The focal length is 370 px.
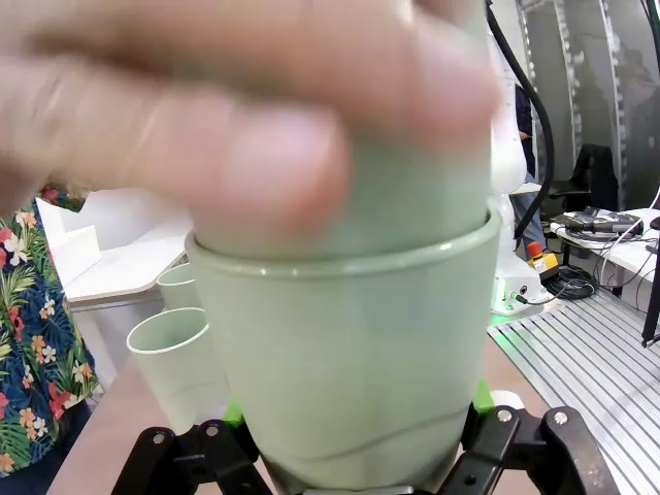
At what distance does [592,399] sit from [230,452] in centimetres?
65.2

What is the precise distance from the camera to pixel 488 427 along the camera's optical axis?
0.313ft

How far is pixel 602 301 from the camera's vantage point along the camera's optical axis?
0.785 meters

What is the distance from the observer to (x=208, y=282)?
0.251 ft

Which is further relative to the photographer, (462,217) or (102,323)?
(102,323)

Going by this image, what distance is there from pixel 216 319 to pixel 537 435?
96 millimetres

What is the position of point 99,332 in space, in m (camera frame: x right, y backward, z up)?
(-1.313, -1.746, -0.353)

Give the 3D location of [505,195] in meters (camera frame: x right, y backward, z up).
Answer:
(0.369, -0.755, 0.161)

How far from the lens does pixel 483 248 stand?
0.075 m

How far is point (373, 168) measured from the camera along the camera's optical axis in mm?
64

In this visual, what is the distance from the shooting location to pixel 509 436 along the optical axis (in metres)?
0.090

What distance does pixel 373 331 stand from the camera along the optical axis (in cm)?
7.4

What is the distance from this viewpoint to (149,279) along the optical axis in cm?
103.1

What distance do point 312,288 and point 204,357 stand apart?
0.289 metres

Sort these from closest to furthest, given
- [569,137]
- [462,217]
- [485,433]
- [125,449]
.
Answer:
[462,217] → [485,433] → [125,449] → [569,137]

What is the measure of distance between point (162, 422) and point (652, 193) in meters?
3.498

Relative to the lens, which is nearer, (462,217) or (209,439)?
(462,217)

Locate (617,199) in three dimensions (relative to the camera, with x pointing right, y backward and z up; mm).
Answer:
(2123, -2250, 524)

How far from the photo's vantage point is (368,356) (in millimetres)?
77

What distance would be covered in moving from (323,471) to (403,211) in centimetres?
7.6

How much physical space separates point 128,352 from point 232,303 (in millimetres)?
2357

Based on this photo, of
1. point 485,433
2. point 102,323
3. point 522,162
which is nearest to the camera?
point 485,433

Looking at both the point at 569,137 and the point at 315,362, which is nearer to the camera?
the point at 315,362
